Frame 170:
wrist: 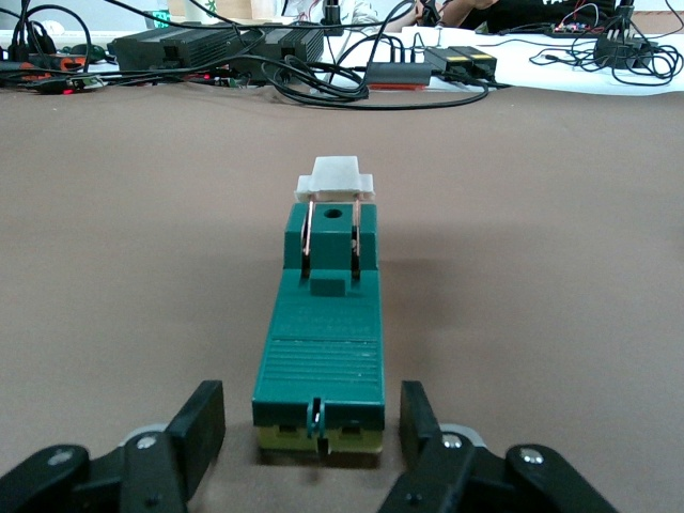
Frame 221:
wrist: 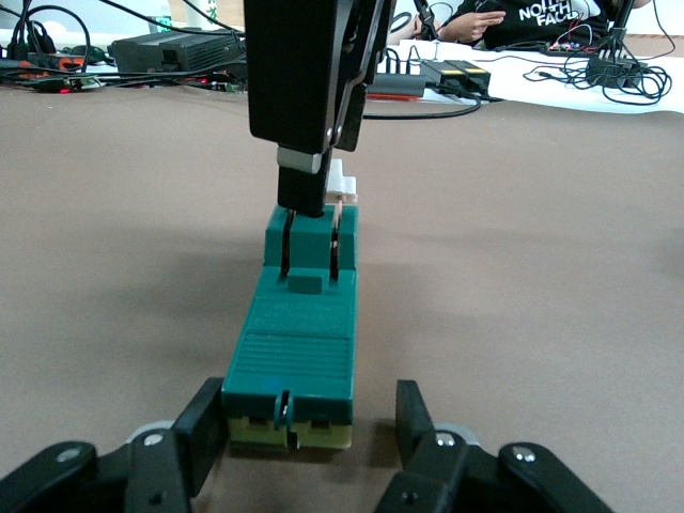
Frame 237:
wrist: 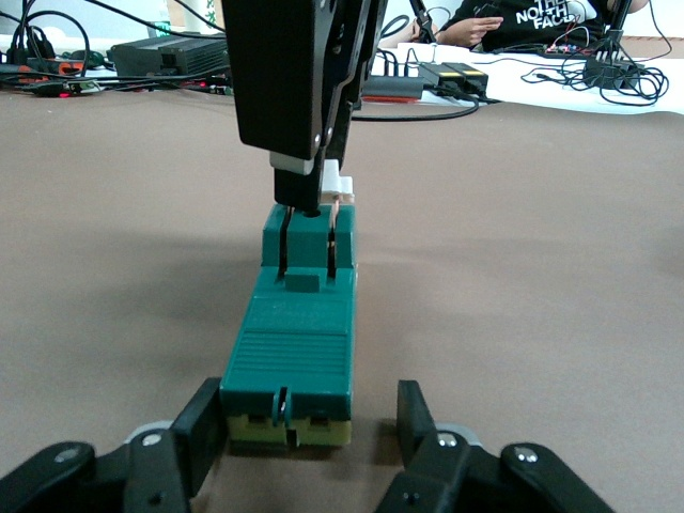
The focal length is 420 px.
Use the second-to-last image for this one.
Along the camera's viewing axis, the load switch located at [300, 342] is 150 mm out.
